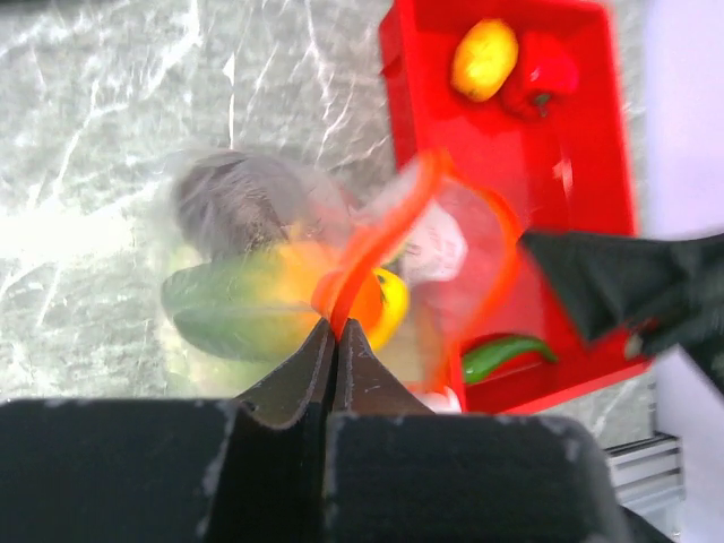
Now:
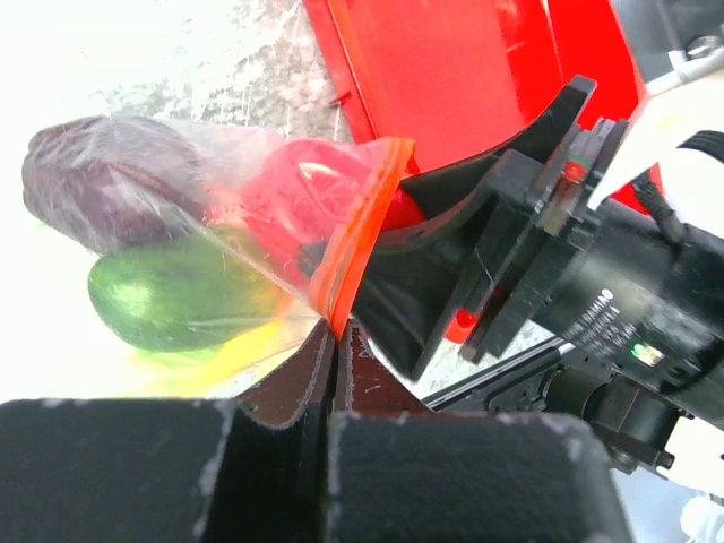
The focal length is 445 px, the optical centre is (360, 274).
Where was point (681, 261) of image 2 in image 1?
moved
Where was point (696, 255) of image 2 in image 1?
moved
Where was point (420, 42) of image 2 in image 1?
[470, 186]
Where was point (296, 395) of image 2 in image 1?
on the gripper
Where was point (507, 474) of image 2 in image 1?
on the gripper
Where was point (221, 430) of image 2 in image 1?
on the gripper
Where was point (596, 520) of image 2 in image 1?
on the gripper
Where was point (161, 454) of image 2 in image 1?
on the gripper
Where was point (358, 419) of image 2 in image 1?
on the gripper
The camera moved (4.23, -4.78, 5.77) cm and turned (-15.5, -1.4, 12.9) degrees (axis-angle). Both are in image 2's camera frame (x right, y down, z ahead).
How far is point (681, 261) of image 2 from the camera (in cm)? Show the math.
Same point in image 1: it moved, so can't triangulate
Estimated depth ~ 14.9 cm
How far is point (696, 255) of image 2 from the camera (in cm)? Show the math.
Same point in image 1: it moved, so can't triangulate
Estimated depth ~ 14.9 cm
